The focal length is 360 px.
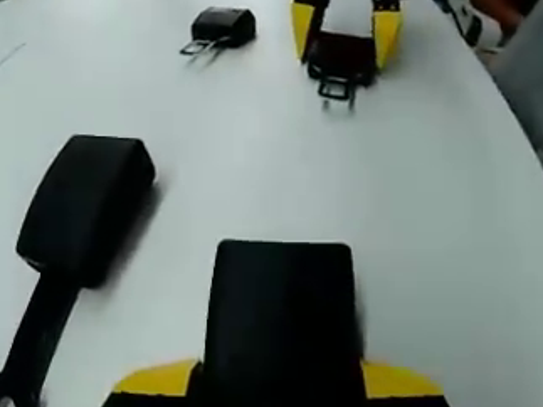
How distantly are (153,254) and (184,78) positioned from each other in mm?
159

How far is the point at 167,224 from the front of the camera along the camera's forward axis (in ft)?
0.549

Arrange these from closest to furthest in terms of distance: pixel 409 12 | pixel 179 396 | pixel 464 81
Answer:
pixel 179 396
pixel 464 81
pixel 409 12

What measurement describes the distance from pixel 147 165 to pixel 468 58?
0.310 metres

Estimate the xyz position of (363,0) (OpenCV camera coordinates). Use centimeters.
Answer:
(11.8, -25.8, 39.1)

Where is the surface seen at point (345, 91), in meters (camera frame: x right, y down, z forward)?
(0.051, -0.077, 0.234)

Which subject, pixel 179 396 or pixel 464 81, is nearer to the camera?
pixel 179 396

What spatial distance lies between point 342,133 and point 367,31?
0.179 m

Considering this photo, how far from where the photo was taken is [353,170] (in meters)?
0.189

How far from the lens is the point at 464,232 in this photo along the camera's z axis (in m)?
0.159

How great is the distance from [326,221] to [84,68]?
27.3 cm

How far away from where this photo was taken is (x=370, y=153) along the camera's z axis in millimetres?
198

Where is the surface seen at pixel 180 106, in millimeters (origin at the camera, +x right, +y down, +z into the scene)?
(-62, -66, 232)

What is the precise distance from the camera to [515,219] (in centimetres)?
16.4

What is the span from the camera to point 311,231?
0.163 metres

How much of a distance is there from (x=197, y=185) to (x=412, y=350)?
5.13 inches

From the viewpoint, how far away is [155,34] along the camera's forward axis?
326 mm

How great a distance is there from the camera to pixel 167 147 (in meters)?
0.205

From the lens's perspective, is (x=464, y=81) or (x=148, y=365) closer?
(x=148, y=365)

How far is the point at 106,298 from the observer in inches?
5.55

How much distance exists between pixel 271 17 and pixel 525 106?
266mm

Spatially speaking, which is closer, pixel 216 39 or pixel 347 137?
pixel 347 137

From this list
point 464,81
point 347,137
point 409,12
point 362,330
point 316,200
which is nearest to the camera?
point 362,330
